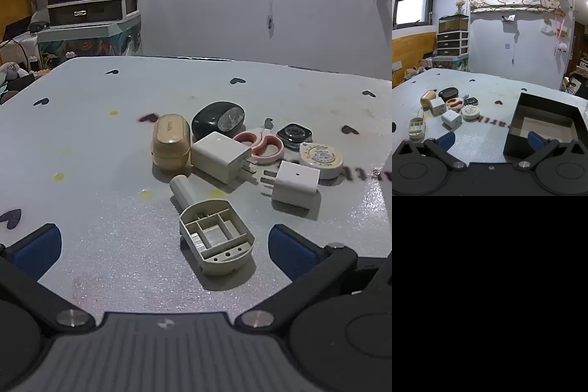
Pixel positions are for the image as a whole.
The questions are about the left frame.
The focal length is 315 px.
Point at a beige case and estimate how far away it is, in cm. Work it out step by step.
Pixel: (171, 141)
Edges: (151, 143), (190, 143)
Size in pixels = 190 - 151 = 39 px
True size ~ 4.1 cm
Distance = focal length * true size / size in pixels = 315 * 4.1 / 39 = 33.1 cm
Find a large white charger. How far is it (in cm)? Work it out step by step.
Pixel: (221, 156)
Edges: (194, 142), (241, 167)
Size in pixels = sqrt((241 - 194)**2 + (167 - 142)**2) = 53 px
True size ~ 5.6 cm
Distance = focal length * true size / size in pixels = 315 * 5.6 / 53 = 33.3 cm
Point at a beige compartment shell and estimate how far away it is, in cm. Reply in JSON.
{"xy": [217, 236], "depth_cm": 24.5}
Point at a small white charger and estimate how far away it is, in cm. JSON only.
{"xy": [294, 184], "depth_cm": 26.9}
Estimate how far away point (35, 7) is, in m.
1.292
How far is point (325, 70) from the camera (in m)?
1.128
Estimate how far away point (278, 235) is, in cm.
12.8
